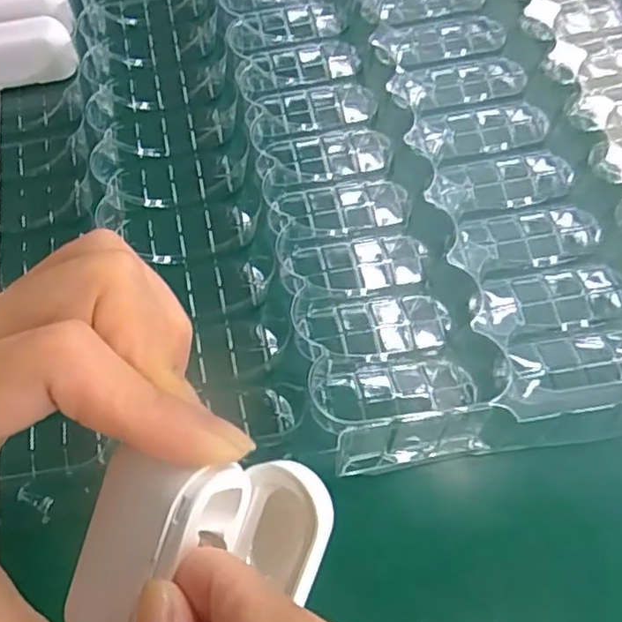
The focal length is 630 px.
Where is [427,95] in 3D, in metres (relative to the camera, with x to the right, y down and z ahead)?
(0.053, -0.107, 0.340)

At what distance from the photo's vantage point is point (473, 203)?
31.7cm

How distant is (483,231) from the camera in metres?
0.315

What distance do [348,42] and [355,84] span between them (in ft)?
0.097

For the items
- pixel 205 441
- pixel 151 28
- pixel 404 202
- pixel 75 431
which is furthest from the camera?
pixel 151 28

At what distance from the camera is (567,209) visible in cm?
32.4

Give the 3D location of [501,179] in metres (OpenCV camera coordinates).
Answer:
(0.084, -0.061, 0.327)

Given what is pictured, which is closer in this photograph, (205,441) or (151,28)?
(205,441)

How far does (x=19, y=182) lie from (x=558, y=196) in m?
0.258

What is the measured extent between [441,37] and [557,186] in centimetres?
10.4

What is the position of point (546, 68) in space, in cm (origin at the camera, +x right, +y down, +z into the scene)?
(11.2, -12.1, 35.6)

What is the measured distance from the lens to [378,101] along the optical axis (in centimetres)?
34.7

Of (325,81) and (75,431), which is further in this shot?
(325,81)

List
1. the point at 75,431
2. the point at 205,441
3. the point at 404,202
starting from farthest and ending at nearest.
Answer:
the point at 404,202, the point at 75,431, the point at 205,441

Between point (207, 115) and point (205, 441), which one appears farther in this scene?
point (207, 115)

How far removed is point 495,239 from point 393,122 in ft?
0.261

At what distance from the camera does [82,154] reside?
30.5cm

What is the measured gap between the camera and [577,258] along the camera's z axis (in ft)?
1.024

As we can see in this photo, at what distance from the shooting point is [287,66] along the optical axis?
351mm

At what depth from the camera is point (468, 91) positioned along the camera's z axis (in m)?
0.348

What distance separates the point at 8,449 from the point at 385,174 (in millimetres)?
216

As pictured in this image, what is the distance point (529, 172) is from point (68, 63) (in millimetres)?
237

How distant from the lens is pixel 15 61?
12.31 inches
